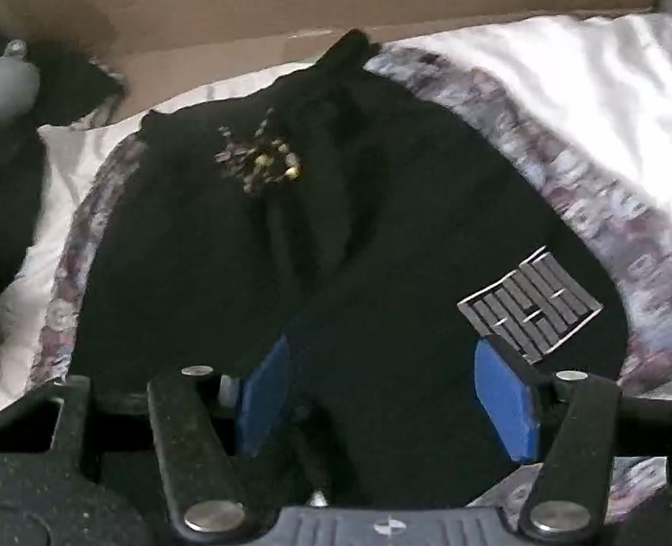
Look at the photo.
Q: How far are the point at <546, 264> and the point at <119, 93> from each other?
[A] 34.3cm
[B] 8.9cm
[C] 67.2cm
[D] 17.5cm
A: C
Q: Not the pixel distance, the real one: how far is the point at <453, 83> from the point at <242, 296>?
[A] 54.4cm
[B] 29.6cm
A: B
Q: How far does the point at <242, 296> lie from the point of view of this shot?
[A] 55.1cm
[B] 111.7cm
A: A
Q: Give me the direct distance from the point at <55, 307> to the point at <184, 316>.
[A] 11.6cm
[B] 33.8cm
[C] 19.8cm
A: C
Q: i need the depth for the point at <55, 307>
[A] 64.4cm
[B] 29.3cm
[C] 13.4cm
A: A
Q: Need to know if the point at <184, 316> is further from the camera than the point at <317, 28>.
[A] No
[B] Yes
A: A
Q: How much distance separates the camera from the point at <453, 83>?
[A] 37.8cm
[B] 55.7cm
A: B
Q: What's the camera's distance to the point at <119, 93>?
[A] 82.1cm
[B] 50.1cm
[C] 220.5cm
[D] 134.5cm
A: A
